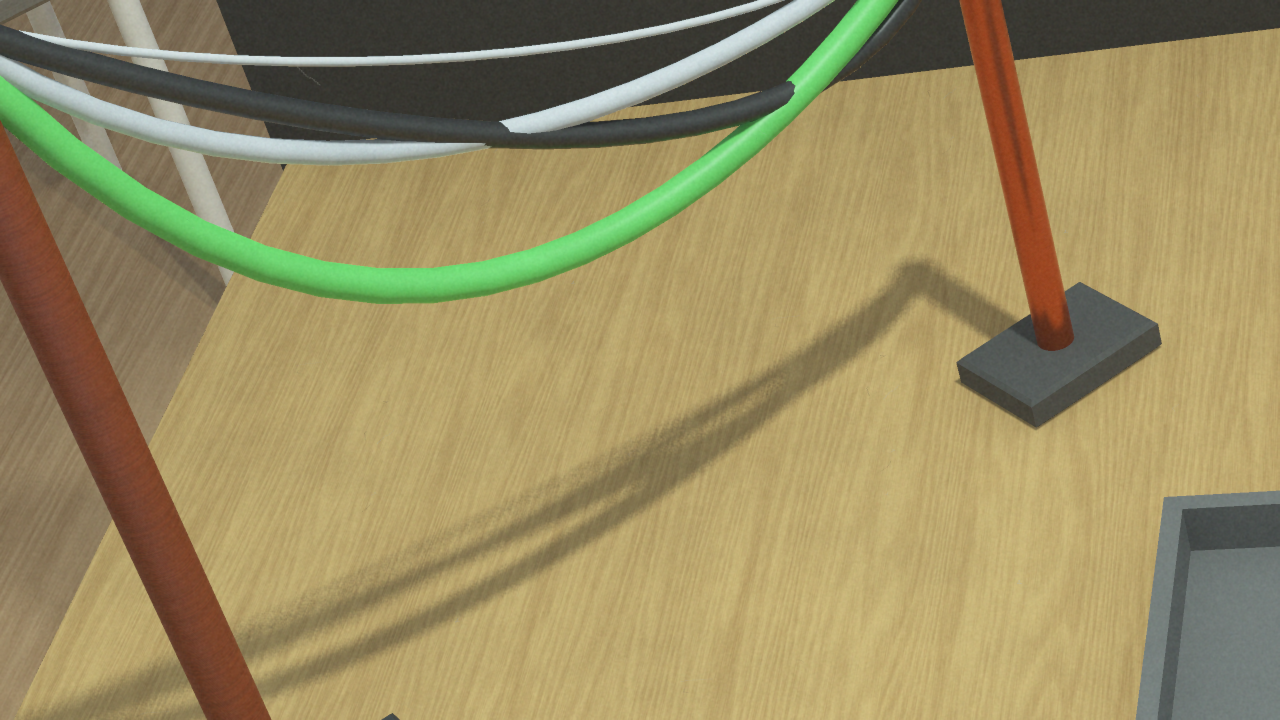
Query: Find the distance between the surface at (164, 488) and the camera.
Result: ~105 centimetres
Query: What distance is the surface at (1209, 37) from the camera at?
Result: ~147 centimetres
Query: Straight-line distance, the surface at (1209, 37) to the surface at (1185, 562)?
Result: ~40 centimetres
